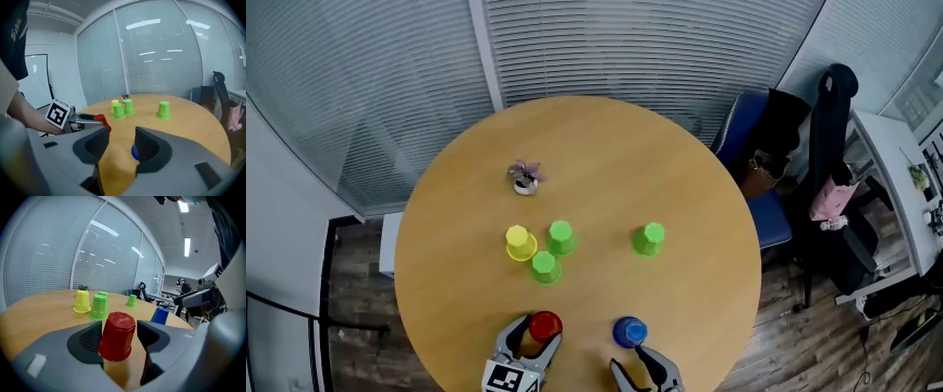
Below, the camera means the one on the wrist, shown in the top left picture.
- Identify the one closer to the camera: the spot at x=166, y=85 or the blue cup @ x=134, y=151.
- Closer: the blue cup @ x=134, y=151
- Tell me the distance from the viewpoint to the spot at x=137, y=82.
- I'd estimate 83.4 cm.
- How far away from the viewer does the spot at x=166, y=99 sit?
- Approximately 50.8 cm.
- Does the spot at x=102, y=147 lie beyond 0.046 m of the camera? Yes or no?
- yes
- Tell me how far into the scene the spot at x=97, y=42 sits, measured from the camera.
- It's about 84.4 cm away.
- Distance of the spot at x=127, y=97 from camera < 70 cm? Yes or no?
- yes
